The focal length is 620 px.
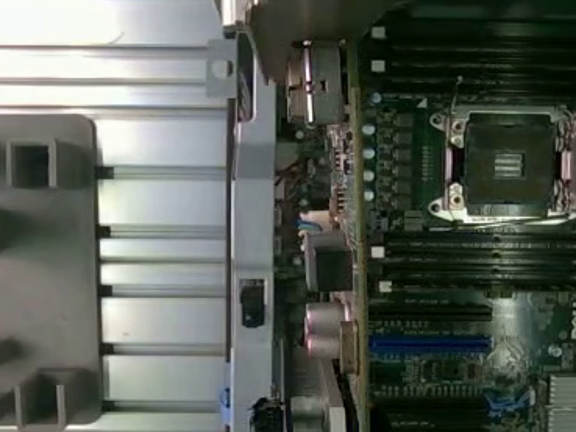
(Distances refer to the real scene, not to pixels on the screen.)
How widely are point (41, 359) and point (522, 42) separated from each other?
375 millimetres

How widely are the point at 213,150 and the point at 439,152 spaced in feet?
0.483

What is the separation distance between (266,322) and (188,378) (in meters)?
0.190

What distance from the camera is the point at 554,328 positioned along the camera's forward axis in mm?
395

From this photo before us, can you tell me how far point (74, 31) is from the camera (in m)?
0.410

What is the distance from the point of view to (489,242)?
393 mm

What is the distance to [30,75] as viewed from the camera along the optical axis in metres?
0.410

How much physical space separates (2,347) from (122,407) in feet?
0.289

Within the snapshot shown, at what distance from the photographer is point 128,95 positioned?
1.347 feet

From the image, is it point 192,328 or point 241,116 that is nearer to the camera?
point 241,116

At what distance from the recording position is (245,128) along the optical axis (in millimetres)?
259

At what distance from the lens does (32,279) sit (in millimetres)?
408

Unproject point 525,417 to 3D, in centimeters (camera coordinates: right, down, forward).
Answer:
(15.6, 13.2, 39.5)

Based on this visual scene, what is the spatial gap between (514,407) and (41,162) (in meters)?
0.340

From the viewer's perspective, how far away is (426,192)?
0.393m

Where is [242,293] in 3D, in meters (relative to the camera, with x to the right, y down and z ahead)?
(-0.018, 0.031, 0.245)

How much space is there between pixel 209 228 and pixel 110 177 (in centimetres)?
7.5

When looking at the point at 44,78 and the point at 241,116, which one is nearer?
the point at 241,116

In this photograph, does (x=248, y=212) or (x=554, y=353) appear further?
(x=554, y=353)

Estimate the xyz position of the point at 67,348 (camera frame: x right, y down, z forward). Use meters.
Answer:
(-0.148, 0.089, 0.409)

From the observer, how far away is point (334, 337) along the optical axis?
142mm
